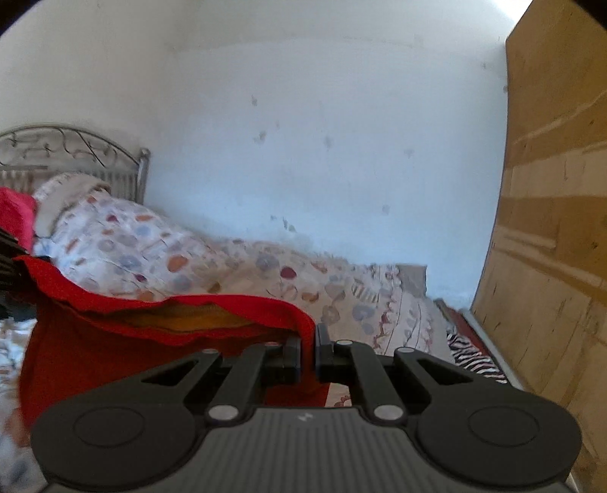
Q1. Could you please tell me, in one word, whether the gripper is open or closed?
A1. Closed

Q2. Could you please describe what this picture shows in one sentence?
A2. A black gripper is in front of a bed with patterned bedding and a metal headboard, with red fabric nearby, a pale wall behind and a brown wooden panel on the right.

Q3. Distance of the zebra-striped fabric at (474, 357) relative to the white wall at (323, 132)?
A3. ~1.32 m

